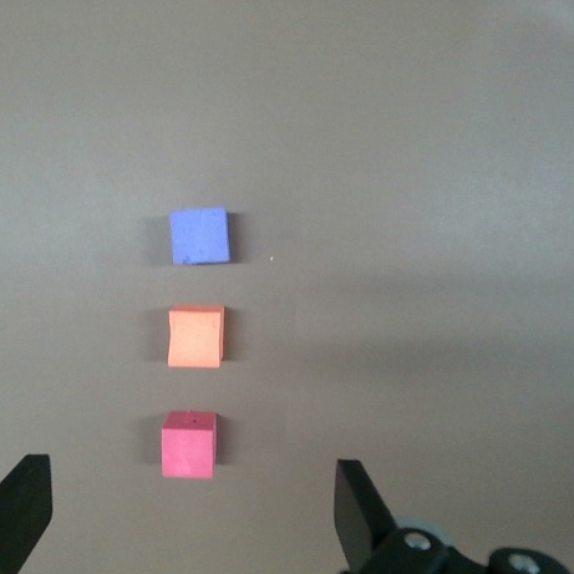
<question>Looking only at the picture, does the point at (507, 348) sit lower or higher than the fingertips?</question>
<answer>higher</answer>
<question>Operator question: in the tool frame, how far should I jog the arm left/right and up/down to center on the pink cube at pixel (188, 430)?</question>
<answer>left: 3.2 cm / down: 11.8 cm</answer>
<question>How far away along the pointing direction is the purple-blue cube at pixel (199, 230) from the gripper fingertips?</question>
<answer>37.6 cm</answer>
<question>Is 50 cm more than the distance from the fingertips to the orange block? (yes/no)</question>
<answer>yes</answer>
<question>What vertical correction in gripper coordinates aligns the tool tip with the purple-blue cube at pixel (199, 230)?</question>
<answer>up: 11.0 cm</answer>
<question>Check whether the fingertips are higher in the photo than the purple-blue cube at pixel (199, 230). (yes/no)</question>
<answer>no</answer>
